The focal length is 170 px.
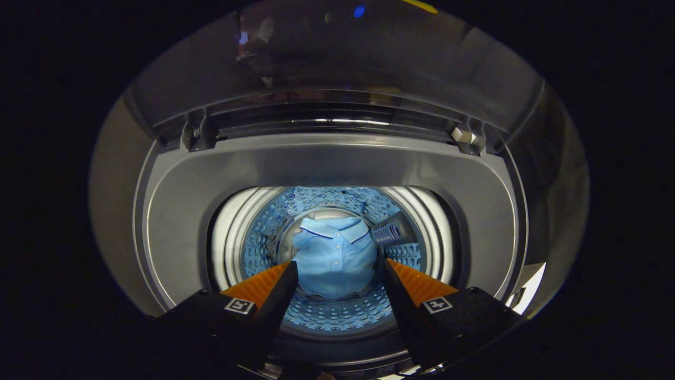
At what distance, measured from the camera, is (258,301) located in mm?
73

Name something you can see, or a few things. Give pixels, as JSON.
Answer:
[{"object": "ribbed grey lint filter", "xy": [390, 232]}, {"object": "light blue polo shirt", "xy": [335, 253]}, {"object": "top-loading washing machine", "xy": [174, 211]}, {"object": "perforated drum", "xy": [263, 237]}]

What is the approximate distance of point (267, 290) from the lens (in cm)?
9.1

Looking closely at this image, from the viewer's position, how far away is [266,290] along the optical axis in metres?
0.090

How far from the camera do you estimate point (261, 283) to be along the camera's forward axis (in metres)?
0.099
